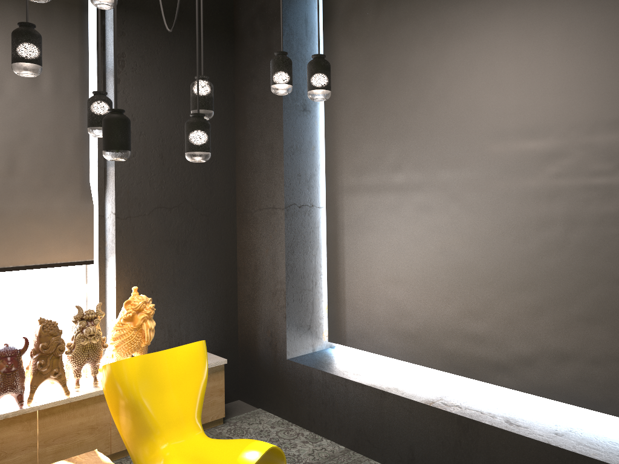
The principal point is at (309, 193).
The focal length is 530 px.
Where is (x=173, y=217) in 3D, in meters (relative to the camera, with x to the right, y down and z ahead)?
(-1.12, 0.20, 4.40)

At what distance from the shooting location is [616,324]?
2881 mm

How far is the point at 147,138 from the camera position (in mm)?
4267

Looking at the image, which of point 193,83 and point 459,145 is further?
point 459,145

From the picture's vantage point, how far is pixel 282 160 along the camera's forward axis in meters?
4.33

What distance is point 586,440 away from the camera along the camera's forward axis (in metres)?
2.75

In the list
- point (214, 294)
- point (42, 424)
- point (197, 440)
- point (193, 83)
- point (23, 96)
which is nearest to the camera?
point (193, 83)

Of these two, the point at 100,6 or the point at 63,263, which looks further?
the point at 100,6

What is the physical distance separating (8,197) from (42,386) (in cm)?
133

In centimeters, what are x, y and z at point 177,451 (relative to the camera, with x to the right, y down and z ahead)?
(-73, 143, 296)

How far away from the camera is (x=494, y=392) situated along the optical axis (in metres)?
3.47

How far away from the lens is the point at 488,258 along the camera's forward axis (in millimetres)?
3442

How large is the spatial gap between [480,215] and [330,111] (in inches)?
64.3

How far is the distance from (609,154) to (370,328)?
214cm

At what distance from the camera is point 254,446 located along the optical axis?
115 inches

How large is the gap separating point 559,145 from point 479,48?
844 mm

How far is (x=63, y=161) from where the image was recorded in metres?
4.05

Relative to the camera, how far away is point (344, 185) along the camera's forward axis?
440cm

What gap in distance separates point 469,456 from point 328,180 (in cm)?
232

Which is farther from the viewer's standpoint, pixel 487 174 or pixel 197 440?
pixel 487 174

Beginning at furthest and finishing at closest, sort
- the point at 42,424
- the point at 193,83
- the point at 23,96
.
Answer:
the point at 23,96 → the point at 42,424 → the point at 193,83

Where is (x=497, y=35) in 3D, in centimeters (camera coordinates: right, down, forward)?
(120, -100, 340)

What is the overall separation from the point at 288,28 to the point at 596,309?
3.02 m
